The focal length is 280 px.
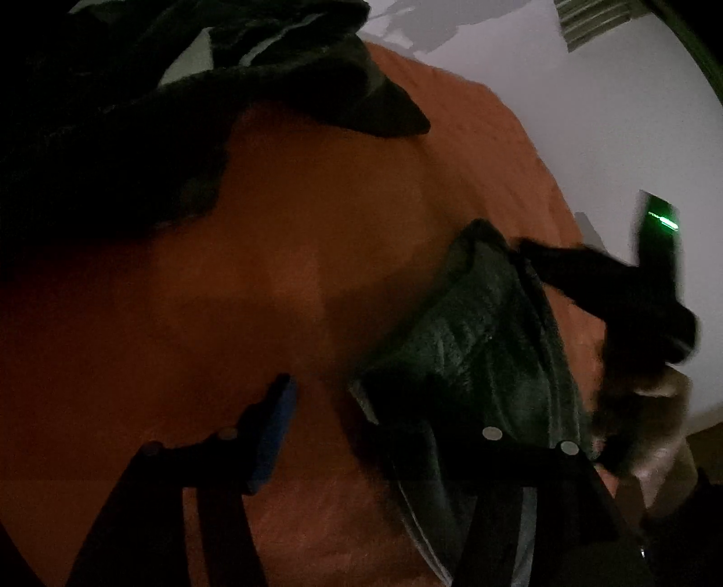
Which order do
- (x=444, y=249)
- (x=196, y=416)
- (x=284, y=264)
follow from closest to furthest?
(x=196, y=416), (x=284, y=264), (x=444, y=249)

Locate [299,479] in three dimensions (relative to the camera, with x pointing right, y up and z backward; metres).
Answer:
(-0.026, -0.074, -0.103)

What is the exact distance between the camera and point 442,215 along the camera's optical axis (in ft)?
0.66

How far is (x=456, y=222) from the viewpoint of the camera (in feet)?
0.69

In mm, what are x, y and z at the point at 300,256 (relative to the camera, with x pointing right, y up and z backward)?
(-29, 26, -135)

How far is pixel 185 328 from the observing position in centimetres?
10.0

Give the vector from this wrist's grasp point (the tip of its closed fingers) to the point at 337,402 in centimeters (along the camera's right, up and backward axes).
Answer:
(-0.9, -0.8, 0.8)

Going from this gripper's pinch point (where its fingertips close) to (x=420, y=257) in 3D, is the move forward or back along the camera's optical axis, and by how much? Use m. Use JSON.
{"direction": "forward", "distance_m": 0.045}

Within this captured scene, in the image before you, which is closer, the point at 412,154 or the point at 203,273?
the point at 203,273

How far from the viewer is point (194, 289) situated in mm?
106

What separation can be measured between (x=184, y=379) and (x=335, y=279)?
0.284 ft

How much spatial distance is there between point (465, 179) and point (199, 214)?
24.0 centimetres

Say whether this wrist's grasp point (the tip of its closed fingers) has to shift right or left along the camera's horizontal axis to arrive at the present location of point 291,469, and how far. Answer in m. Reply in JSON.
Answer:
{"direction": "left", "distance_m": 0.028}

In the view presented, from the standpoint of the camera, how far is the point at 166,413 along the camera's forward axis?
3.36 inches

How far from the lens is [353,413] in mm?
124

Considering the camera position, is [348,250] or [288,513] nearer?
[288,513]

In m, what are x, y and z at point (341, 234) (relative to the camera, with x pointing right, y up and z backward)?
(-0.009, 0.041, -0.151)

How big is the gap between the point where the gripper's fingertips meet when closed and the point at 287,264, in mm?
65

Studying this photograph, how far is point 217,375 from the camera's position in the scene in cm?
10.1

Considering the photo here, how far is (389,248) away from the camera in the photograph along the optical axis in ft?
0.54

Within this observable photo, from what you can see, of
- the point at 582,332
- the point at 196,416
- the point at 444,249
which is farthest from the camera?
the point at 582,332

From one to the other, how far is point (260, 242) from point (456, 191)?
18.4cm

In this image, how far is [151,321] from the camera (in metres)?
0.09

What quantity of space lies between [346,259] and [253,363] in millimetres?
73

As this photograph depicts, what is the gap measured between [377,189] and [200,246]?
11.9cm

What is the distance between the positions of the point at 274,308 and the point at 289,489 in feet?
0.27
